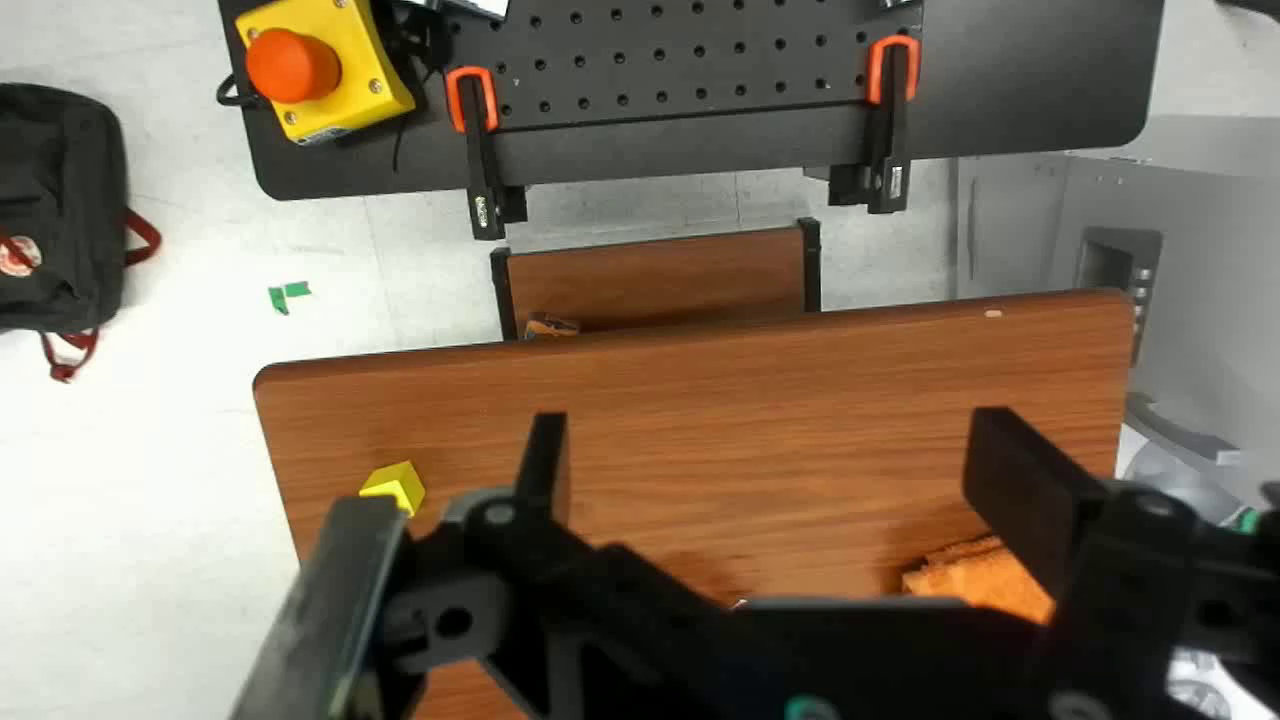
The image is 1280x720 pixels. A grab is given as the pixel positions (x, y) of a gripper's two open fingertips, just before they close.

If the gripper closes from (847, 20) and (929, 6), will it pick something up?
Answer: No

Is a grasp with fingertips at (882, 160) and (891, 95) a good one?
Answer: No

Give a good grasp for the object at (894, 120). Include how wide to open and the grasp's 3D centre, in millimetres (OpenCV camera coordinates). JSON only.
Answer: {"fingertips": [[854, 128], [918, 129]], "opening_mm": 40, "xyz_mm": [153, -147, 462]}

